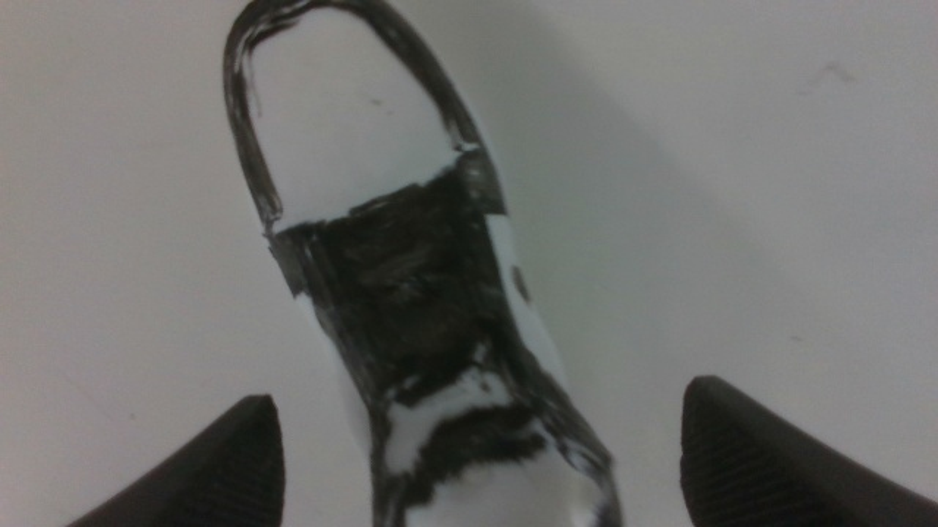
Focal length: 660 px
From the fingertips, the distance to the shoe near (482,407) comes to 0.6 cm.
